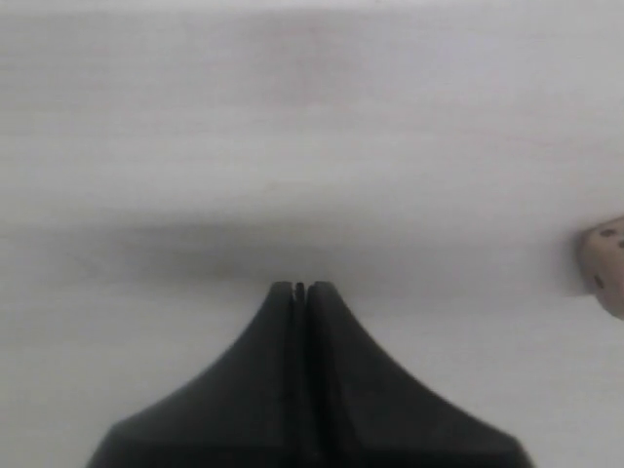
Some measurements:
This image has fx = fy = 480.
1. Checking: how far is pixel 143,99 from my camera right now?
17.0 cm
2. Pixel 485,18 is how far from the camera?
16.3 cm
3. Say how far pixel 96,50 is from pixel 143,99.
2.2 cm
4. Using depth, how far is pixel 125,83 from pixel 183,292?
8.1 cm
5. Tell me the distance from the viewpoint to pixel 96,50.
16.6 cm
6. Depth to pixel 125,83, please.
16.8 cm
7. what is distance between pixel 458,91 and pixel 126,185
12.5 cm
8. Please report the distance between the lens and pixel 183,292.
19.1 cm
